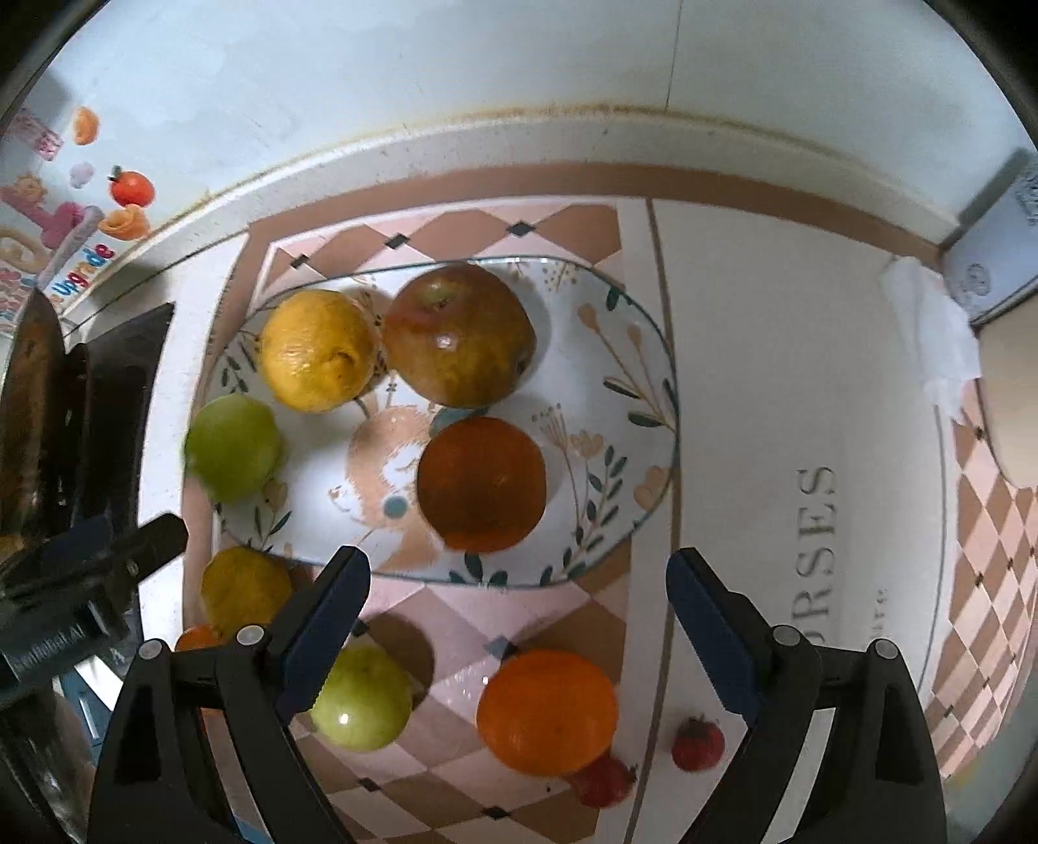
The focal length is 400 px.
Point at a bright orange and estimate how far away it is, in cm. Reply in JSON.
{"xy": [546, 709], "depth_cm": 13.2}
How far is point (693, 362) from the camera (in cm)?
19.4
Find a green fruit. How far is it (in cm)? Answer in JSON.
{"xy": [231, 447], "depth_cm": 16.7}
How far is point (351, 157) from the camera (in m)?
0.213
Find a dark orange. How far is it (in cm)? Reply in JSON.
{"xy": [480, 484], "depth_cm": 13.8}
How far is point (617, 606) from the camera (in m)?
0.179
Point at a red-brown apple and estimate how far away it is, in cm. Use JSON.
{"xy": [457, 334], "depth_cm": 14.6}
